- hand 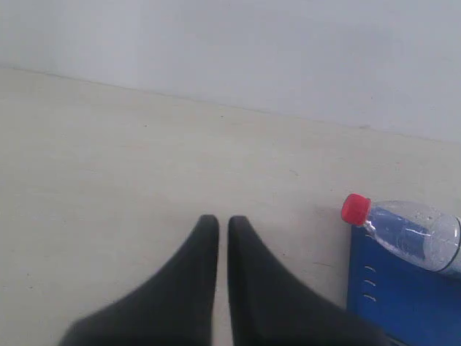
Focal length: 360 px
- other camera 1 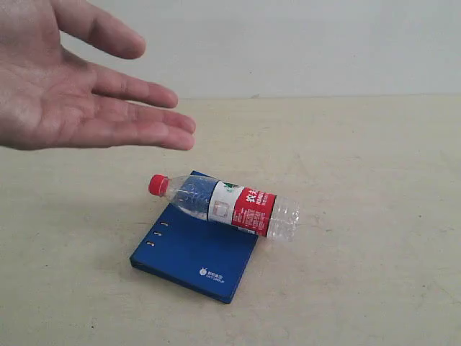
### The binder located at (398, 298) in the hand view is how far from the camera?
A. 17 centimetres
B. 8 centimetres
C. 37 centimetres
C

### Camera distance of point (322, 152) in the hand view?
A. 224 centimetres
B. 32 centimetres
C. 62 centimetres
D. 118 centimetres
C

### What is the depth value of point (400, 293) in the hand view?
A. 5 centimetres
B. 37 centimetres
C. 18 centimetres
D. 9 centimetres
B

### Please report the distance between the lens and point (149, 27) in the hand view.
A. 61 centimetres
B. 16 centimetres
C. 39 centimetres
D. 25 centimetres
A

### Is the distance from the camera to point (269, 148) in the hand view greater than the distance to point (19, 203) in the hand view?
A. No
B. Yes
B

